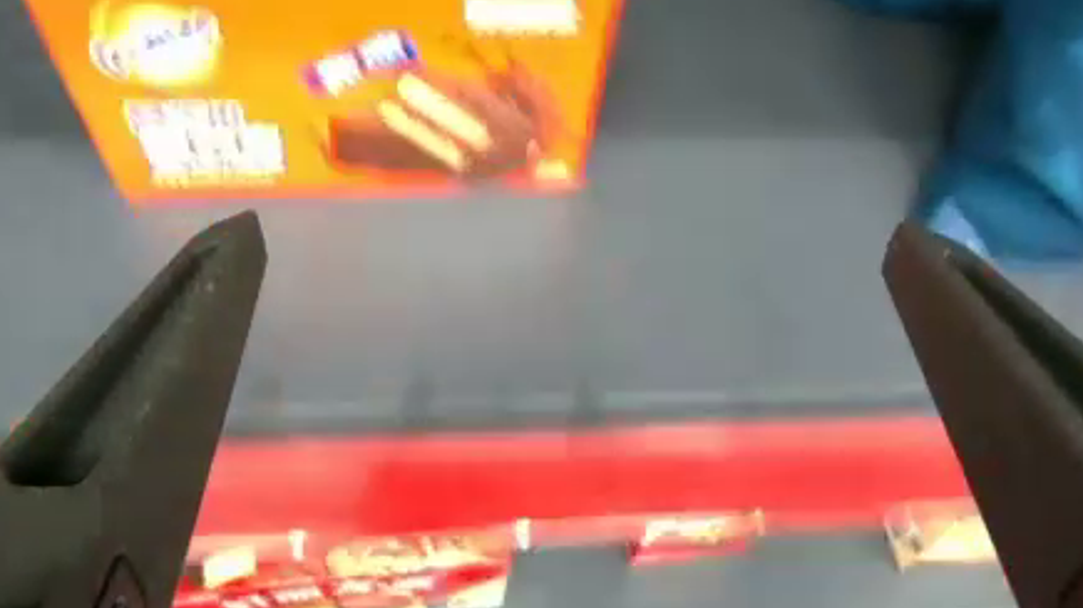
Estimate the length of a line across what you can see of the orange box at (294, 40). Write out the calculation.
Physical size ≈ 17.9 cm
Endpoints: (45, 40), (612, 40)
Size in pixels = 612 − 45 = 567 px
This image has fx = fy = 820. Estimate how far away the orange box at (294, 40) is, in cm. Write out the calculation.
Distance from the camera = focal length × physical size ÷ size in pixels = 820 × 17.9 ÷ 567 = 25.9 cm
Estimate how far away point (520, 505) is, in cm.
28.1
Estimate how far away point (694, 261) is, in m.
0.319
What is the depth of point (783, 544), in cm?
69.6
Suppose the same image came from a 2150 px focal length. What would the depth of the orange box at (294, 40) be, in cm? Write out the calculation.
Distance from the camera = focal length × physical size ÷ size in pixels = 2150 × 17.9 ÷ 567 = 67.9 cm
